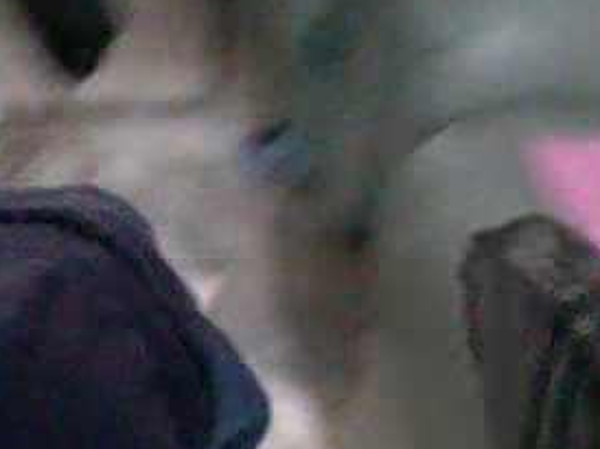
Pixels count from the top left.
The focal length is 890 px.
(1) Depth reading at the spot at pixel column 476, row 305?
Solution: 0.097 m.
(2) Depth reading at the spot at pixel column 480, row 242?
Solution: 0.101 m.
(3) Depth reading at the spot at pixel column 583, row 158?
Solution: 0.803 m.
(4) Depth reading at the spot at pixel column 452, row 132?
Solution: 0.841 m.
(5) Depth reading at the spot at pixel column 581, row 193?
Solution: 0.773 m.
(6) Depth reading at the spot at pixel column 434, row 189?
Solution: 0.828 m.
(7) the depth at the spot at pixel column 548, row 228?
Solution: 0.097 m.
